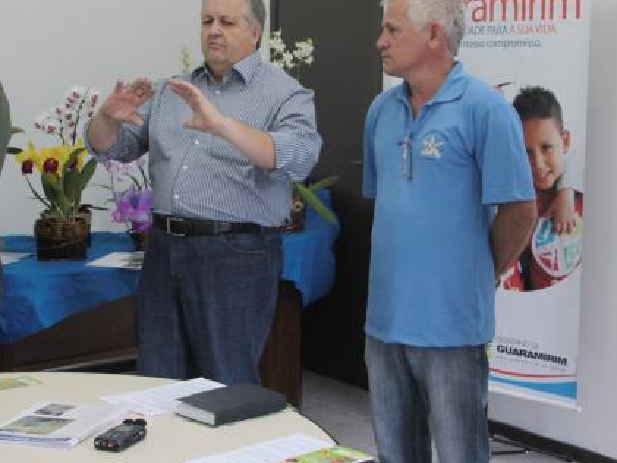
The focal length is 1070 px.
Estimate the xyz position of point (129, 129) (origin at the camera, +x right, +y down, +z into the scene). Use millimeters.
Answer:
(-524, -299, 3159)

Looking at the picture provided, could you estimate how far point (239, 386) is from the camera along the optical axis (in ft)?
7.30

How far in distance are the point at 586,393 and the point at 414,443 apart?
4.47 feet

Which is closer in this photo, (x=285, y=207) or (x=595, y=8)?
(x=285, y=207)

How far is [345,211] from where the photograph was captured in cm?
510

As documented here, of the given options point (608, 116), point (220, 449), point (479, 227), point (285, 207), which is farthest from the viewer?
point (608, 116)

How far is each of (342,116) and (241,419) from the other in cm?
323

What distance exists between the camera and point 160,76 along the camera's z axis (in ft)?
18.2

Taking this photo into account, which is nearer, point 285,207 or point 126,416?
point 126,416

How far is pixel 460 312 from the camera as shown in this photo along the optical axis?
2645 millimetres

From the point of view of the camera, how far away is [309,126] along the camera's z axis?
120 inches

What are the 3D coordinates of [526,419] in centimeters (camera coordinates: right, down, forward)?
(87, 75, 423)

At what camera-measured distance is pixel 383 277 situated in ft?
9.03

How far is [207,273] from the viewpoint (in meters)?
3.01

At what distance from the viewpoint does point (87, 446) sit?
75.2 inches

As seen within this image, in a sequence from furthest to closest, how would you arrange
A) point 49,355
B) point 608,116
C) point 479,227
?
1. point 49,355
2. point 608,116
3. point 479,227

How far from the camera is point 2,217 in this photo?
5071 millimetres

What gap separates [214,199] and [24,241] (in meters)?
1.78

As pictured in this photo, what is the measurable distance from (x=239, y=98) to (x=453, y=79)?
69 centimetres

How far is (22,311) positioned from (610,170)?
2.15 m

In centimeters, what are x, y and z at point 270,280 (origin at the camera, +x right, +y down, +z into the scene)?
(-11, 14, 313)

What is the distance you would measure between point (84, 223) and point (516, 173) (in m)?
2.12

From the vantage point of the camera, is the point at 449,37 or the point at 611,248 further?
the point at 611,248
